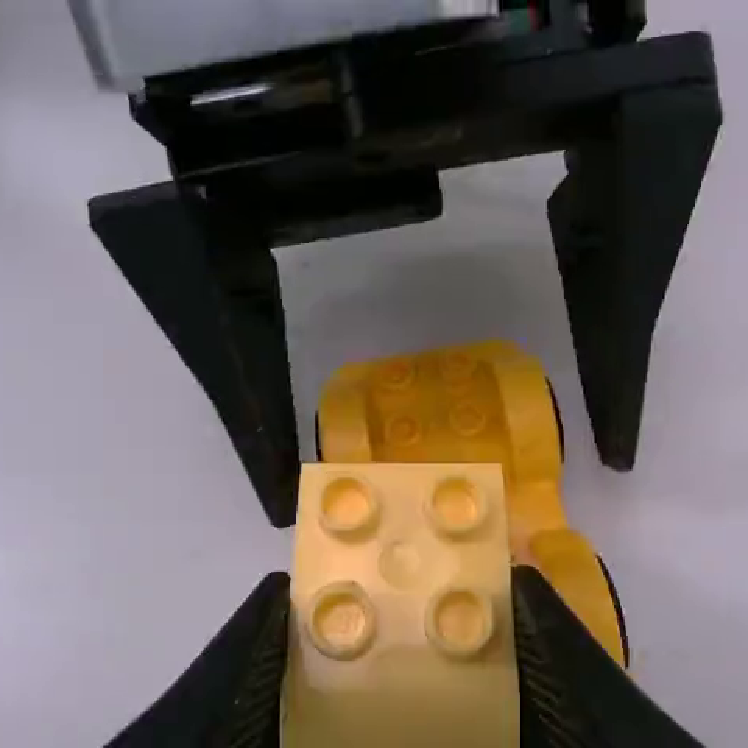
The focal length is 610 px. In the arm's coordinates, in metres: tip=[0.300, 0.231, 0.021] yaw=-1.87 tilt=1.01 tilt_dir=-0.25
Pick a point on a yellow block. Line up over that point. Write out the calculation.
Yellow block: pixel (399, 639)
Spot straight below the gripper: (408, 605)
Error right in the image: about 0.000 m
Error up in the image: about -0.006 m
Image right, in the arm's axes = (cos(yaw), sin(yaw)) = (cos(-1.87), sin(-1.87)) = (-0.295, -0.956)
Image up, in the arm's axes = (-sin(yaw), cos(yaw)) = (0.956, -0.295)
Move = error right * image right + error up * image up = 0.000 * (-0.295, -0.956) + (-0.006) * (0.956, -0.295) = (-0.006, 0.002) m
Target = tip + move = (0.300, 0.231) + (-0.006, 0.002) = (0.294, 0.233) m
Distance to move = sqrt((-0.006)^2 + 0.002^2) = 0.006 m
Lined up before the move (within 0.02 m)? 0.006 < 0.02, so yes
